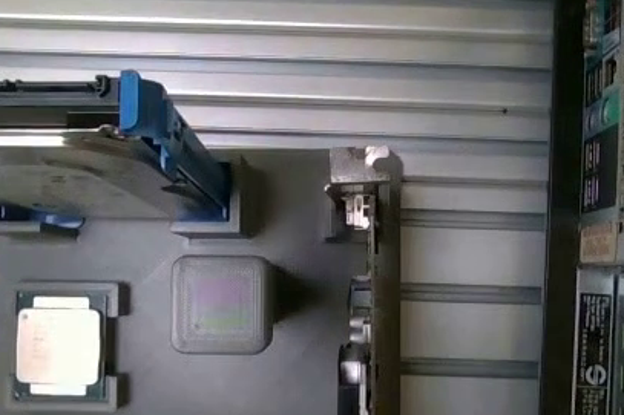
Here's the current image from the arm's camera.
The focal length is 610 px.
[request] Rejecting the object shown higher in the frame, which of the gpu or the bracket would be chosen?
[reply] the gpu
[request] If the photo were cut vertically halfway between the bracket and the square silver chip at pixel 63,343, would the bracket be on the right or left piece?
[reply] right
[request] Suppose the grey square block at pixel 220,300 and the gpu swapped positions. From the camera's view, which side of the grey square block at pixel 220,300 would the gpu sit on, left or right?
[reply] left
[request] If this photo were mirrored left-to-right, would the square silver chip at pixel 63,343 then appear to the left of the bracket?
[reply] no
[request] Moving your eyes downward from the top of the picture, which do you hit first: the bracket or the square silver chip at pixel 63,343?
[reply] the bracket
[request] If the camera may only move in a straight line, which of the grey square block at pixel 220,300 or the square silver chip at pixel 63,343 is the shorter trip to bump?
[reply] the grey square block
